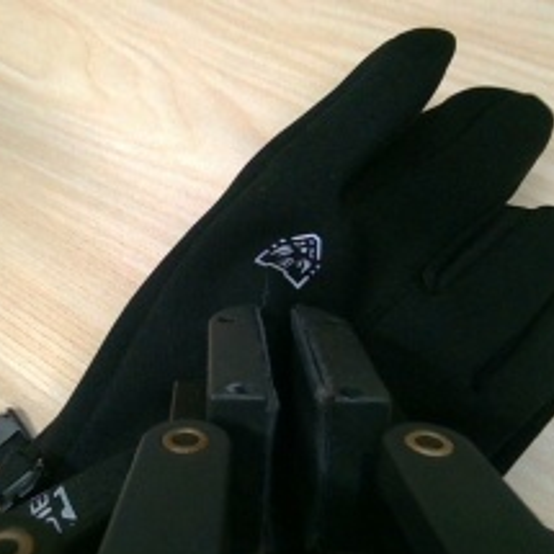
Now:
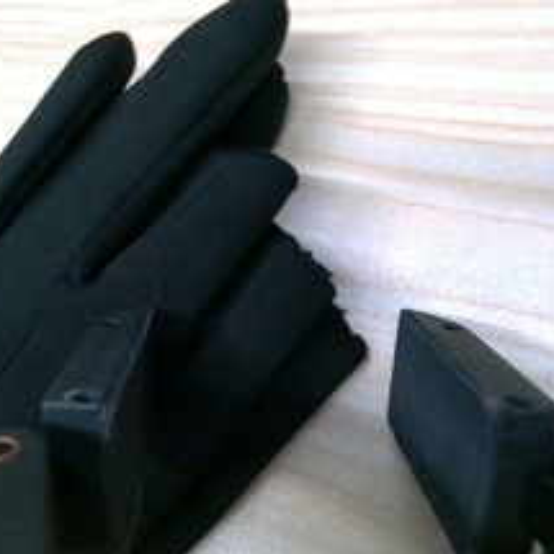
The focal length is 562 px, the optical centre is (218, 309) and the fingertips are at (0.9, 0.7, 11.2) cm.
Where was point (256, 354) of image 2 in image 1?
[469, 356]
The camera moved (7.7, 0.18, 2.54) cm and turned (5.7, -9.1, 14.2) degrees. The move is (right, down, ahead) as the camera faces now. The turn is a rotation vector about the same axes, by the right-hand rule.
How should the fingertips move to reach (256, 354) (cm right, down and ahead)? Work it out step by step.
Match in image 1: (469, 356)
Lens distortion: small
With the camera's turn undone = (469, 356) rotated by (-5.7, 9.1, -14.2) degrees = (599, 338)
Shift in x = 599 − 256 = 343 px
Pixels from centre = 599 − 218 = 381 px
Depth = (focal length × move right − pixels from centre × move ahead) / shift = (562 × 7.7 − 381 × 2.54) / 343 = (4327.4 − 967.74) / 343 = 3359.66 / 343 = 9.8 cm
Right of the camera = (x − centre x) × depth / focal length = (256 − 218) × 9.8 / 562 = 0.7 cm
Down from the camera = (y − centre y) × depth / focal length = (354 − 309) × 9.8 / 562 = 0.8 cm
From the fingertips = (right, down, depth) − fingertips = (0.7, 0.8, 9.8) − (0.9, 0.7, 11.2) = (-0.2, 0.1, -1.4) cm
Between the fingers? yes
